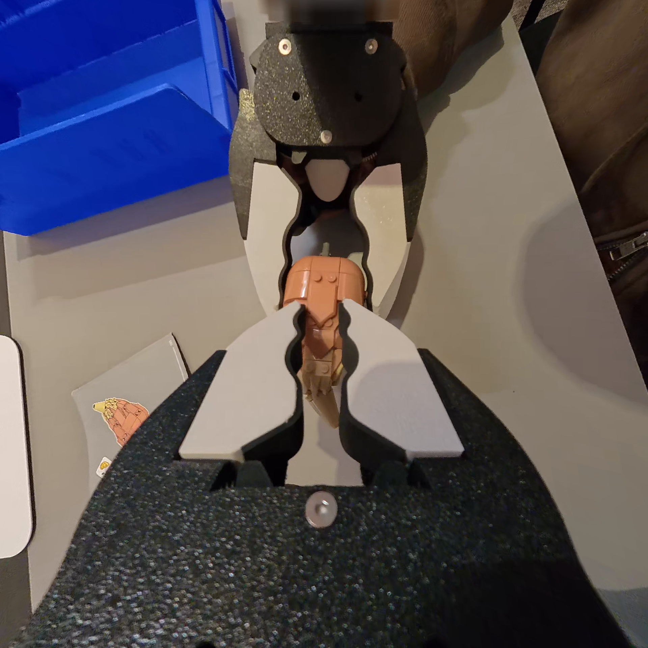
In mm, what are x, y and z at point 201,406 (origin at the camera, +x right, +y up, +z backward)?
(-33, -23, -74)

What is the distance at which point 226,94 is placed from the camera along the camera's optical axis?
0.740 ft

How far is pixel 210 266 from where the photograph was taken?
269mm

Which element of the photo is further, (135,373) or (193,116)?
(135,373)

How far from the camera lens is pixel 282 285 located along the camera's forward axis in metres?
0.163

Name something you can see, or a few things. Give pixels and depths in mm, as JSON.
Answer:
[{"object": "blue bin", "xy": [105, 123], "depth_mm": 186}, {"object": "grey table", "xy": [473, 350], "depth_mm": 221}]

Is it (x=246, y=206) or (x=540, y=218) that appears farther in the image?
(x=540, y=218)

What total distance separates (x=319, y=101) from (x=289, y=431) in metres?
0.150

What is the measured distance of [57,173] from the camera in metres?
0.224

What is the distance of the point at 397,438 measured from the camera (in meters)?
0.066

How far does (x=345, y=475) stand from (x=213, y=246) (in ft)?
0.802

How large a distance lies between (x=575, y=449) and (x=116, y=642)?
27.6 centimetres

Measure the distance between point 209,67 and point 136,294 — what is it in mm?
215

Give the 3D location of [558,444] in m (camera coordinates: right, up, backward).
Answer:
(0.176, -0.090, -0.204)

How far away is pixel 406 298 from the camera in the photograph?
0.234 m

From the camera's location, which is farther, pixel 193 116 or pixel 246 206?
pixel 193 116

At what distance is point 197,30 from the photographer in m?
0.294

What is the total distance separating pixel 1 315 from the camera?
12.14 inches
